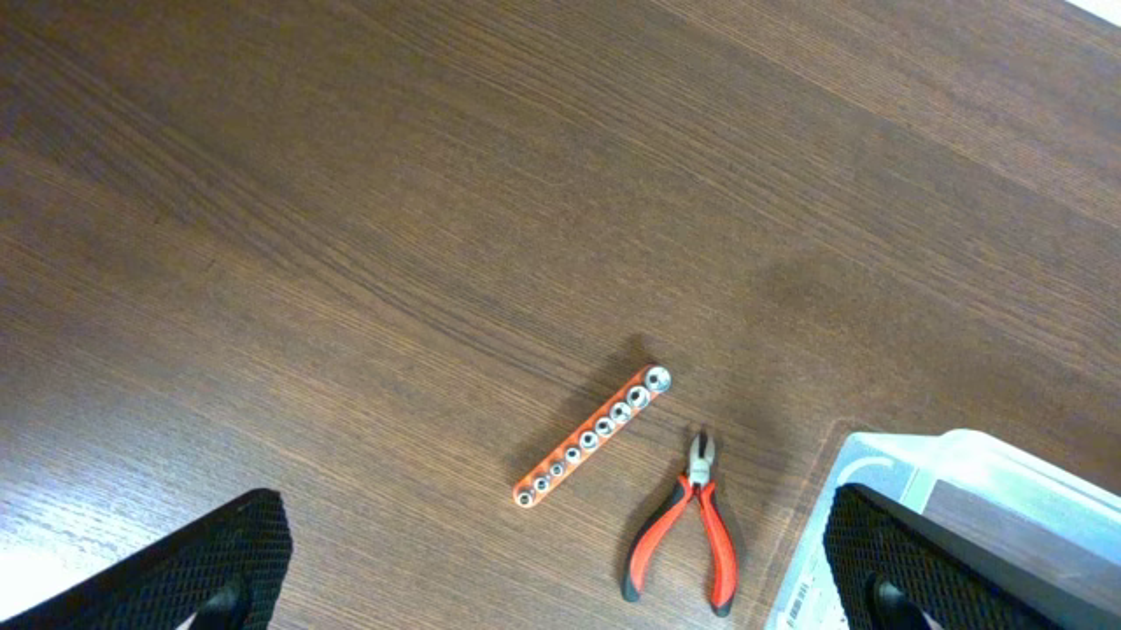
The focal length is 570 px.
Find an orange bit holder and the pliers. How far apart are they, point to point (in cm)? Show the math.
Orange bit holder: at (531, 492), depth ≈ 35.1 cm
Pliers: at (694, 480), depth ≈ 35.5 cm
Difference across the image ≈ 10.2 cm
Depth difference = 35.5 - 35.1 = 0.4 cm
Straight-line distance = √(difference across the image² + depth difference²) = √(10.2² + 0.4²) = 10.2 cm
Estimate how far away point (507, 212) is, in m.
0.37
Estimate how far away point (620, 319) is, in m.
0.37
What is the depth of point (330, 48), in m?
0.38
